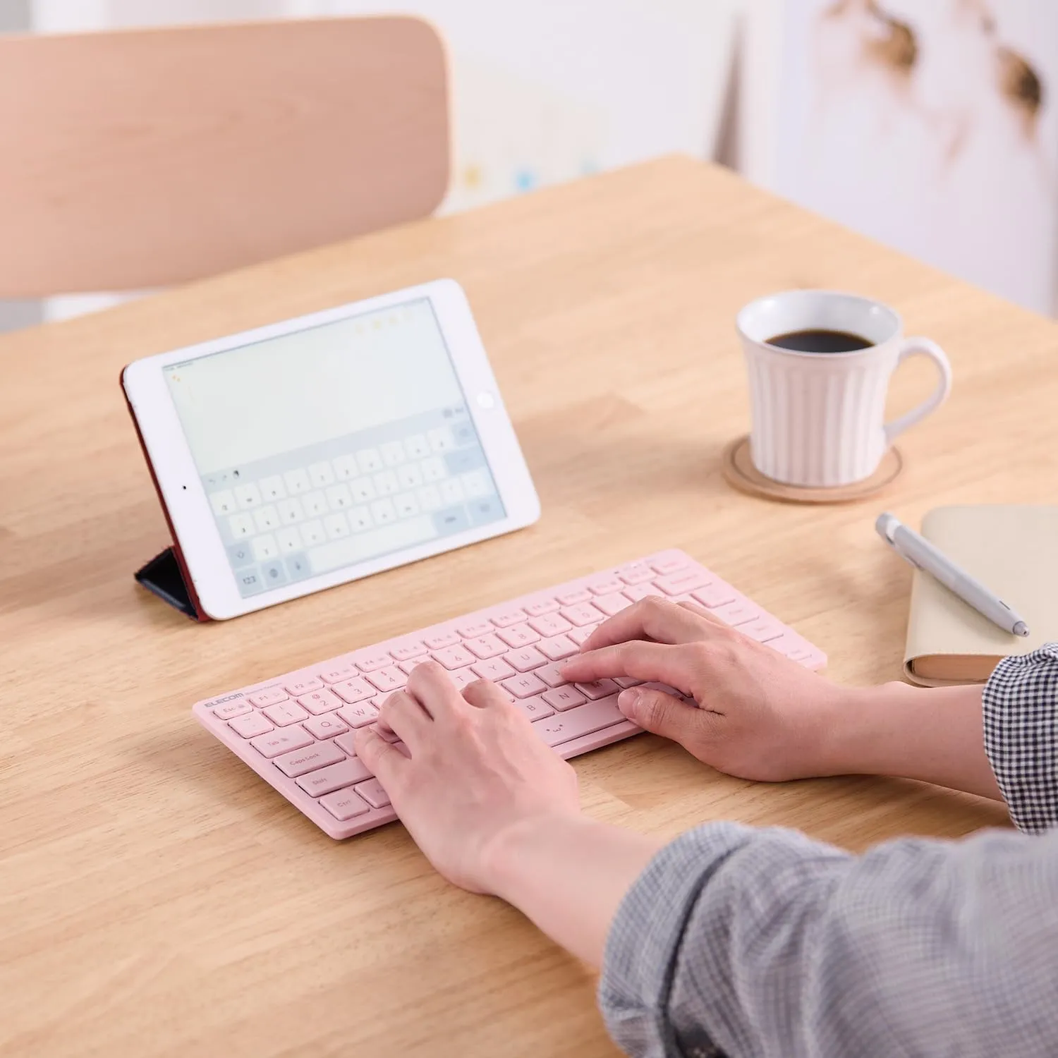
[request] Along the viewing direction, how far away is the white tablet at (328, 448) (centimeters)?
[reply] Close to 125.2 centimeters.
